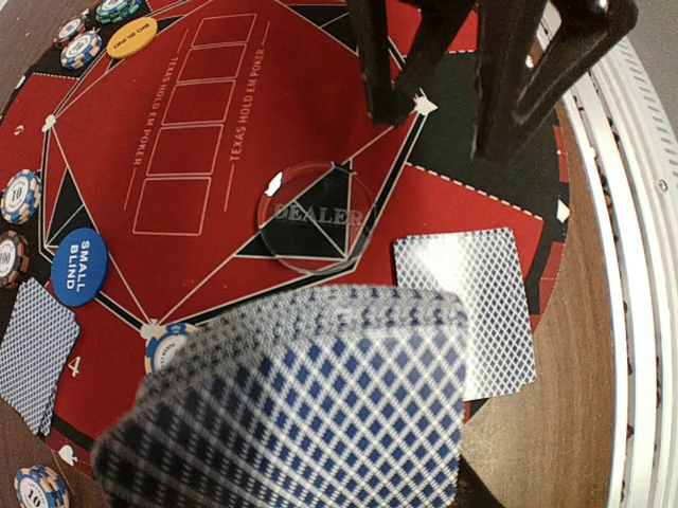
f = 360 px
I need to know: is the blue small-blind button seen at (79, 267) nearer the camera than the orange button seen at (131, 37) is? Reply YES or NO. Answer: YES
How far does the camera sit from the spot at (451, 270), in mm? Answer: 176 mm
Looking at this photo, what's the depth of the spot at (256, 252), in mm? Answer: 180 mm
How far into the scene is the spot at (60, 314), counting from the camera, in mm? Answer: 168 mm
